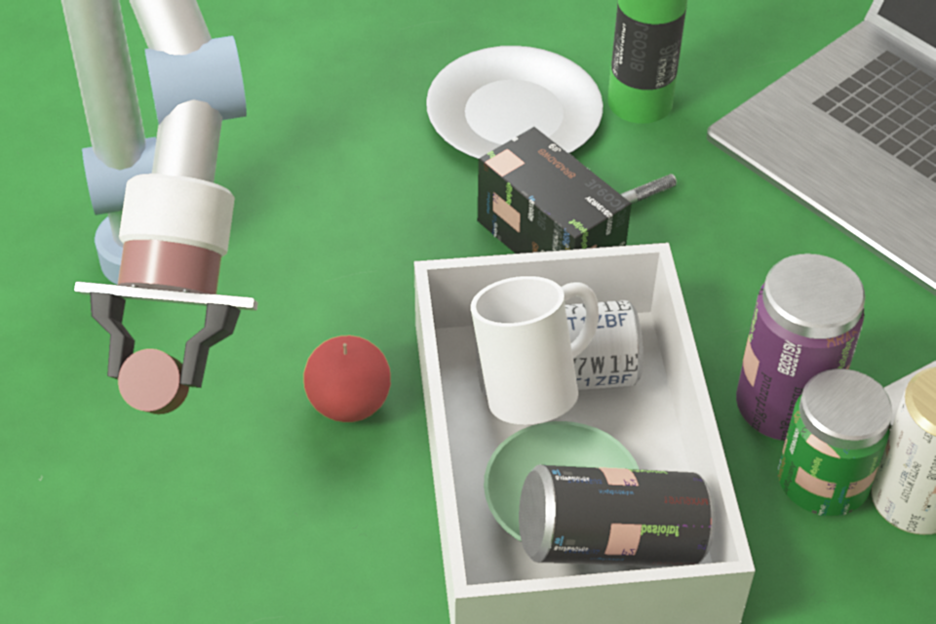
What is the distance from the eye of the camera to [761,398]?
1198mm

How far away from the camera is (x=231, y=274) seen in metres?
1.33

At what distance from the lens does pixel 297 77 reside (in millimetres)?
1496

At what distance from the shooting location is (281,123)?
1.45m

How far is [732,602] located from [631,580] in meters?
0.08

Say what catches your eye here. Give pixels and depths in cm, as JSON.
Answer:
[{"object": "plate", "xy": [513, 99], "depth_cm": 147.3}, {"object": "jar", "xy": [835, 442], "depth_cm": 111.5}]

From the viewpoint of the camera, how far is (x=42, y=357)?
1.27m

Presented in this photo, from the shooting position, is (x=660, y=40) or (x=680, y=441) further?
(x=660, y=40)

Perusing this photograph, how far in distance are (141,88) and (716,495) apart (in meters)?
0.69

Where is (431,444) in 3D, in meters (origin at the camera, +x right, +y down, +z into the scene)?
(-0.027, 0.099, 1.199)

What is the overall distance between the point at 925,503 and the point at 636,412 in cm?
22.7

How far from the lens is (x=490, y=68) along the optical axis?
149.2 centimetres

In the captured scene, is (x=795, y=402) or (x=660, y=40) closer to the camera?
(x=795, y=402)

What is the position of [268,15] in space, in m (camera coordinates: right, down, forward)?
(-0.193, -0.288, 1.555)

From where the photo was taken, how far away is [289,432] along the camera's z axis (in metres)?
1.23

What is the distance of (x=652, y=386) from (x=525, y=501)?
0.657 feet

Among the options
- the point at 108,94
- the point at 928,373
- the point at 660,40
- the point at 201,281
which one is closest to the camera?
the point at 201,281

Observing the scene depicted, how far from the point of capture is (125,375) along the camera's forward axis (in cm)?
101.5
